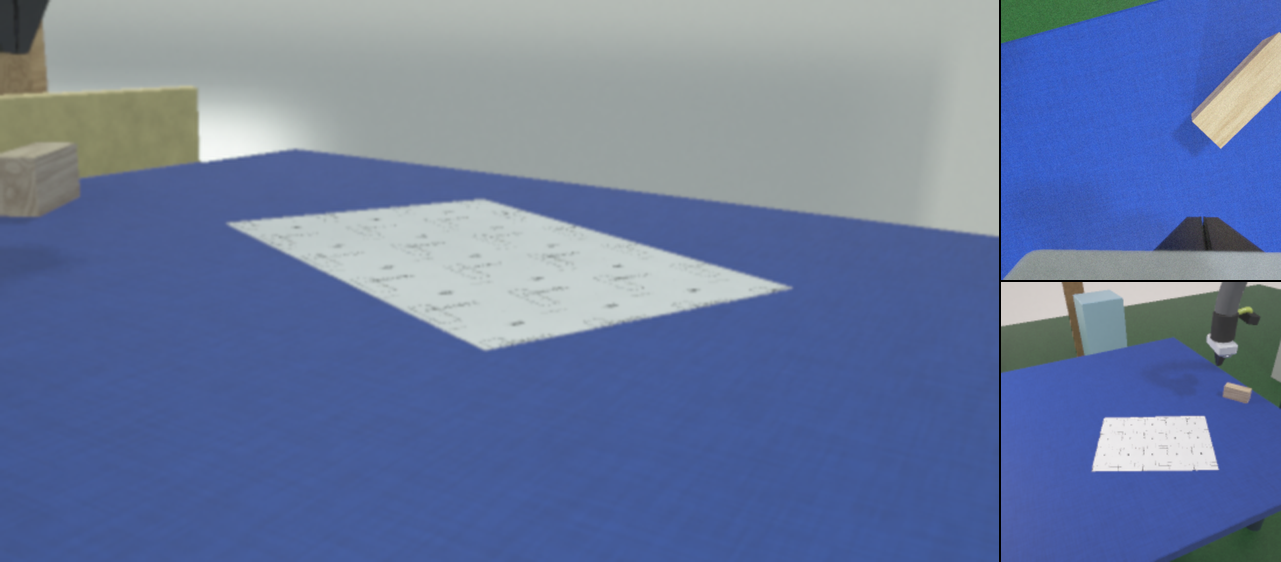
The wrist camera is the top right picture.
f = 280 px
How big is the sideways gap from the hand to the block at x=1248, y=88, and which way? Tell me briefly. Something like 34mm to the right.
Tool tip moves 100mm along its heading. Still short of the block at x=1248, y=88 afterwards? No.
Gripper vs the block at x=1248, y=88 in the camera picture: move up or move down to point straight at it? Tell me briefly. Looks like up.
